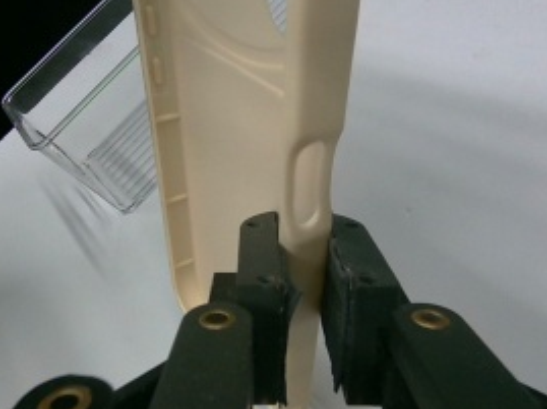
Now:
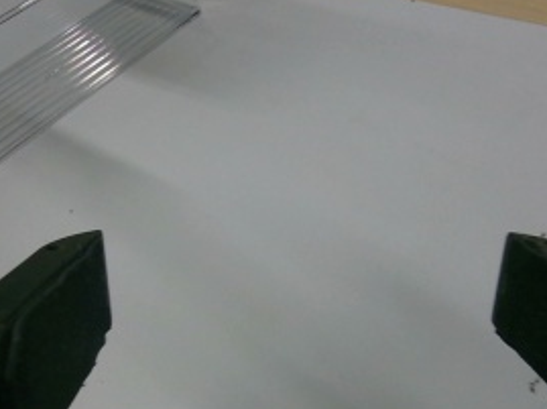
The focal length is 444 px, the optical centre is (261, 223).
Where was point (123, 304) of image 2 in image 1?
hidden
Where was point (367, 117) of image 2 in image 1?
out of view
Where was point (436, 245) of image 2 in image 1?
out of view
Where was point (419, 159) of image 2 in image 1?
out of view
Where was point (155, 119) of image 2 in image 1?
hidden
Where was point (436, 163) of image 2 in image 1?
out of view
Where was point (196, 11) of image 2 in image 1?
out of view
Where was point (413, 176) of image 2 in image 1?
out of view
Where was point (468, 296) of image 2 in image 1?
out of view
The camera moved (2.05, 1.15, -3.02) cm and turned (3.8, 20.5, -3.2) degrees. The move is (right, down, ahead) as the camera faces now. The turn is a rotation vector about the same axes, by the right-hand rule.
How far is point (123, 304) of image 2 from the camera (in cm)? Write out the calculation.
Match in image 1: hidden, so can't triangulate
Estimated depth ≈ 21.3 cm
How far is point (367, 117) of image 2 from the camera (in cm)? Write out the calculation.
Match in image 1: out of view, so can't triangulate
Estimated depth ≈ 26.3 cm
